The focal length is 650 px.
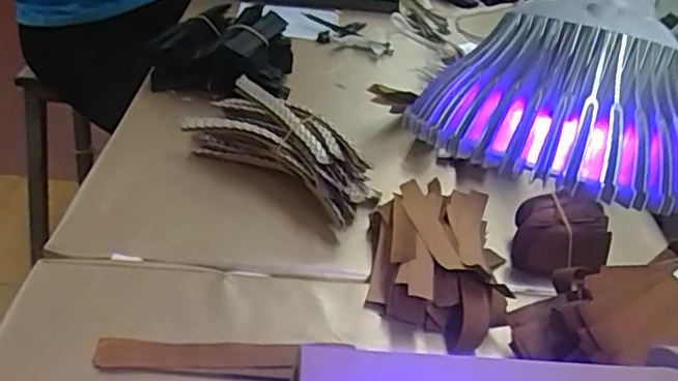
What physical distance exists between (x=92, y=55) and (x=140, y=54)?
85 mm

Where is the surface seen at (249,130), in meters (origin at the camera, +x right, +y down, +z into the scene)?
(-0.080, -0.053, 0.578)

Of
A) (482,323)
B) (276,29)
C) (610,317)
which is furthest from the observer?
(276,29)

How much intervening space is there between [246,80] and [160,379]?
0.32m

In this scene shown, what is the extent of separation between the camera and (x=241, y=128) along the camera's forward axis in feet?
1.91

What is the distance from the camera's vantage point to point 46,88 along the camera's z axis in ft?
3.48

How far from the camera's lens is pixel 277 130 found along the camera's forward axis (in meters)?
0.58

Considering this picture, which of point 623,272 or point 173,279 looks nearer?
point 623,272

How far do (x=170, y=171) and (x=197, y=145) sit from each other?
41 mm

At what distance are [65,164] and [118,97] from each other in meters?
0.56

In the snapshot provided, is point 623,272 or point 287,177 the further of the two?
point 287,177

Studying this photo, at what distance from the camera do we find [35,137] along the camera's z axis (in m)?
1.17

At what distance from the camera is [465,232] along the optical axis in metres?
0.53

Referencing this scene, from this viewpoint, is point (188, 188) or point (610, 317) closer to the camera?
point (610, 317)

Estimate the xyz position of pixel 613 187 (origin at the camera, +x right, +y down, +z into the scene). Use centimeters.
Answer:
(6.7, -0.1, 15.7)

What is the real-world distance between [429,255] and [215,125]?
24.0 cm

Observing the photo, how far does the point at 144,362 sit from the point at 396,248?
19.5 cm

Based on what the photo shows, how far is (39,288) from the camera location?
45.9 centimetres

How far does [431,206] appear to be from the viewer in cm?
52.4

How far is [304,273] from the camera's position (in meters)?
0.50

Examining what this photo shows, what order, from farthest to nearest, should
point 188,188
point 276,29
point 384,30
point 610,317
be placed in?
point 384,30 → point 276,29 → point 188,188 → point 610,317

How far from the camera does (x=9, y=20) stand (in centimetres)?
198.0

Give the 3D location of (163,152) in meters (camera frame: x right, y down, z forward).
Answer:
(-0.169, -0.036, 0.623)
